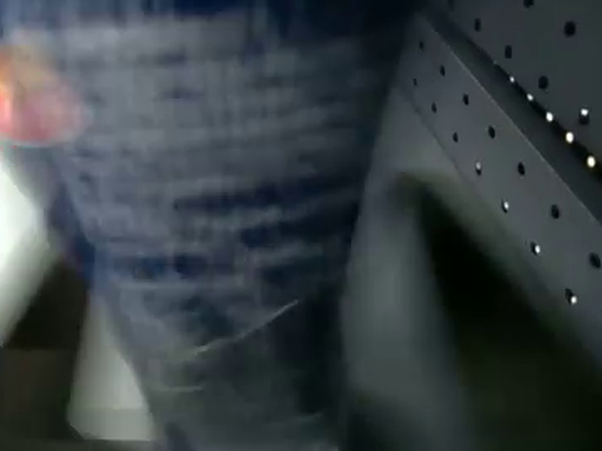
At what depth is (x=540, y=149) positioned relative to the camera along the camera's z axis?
25.7 centimetres

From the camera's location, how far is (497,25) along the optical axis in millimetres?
270

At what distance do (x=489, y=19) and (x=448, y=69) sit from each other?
1.35 inches

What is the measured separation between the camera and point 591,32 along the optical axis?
22.3 cm

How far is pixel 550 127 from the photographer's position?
9.96 inches

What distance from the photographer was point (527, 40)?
0.26m

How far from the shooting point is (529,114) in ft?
0.86

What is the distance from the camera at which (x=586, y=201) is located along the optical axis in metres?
0.24

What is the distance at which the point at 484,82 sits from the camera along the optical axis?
0.28m

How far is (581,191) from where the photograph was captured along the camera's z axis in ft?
0.79

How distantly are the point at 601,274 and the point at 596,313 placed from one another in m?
0.01

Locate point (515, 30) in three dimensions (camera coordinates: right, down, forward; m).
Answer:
(0.095, -0.088, 0.260)

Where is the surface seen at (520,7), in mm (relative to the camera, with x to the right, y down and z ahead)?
(95, -97, 254)

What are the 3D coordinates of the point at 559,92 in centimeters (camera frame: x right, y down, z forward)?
(10.5, -5.6, 24.4)

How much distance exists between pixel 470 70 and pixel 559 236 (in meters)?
0.10

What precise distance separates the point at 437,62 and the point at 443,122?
33 mm
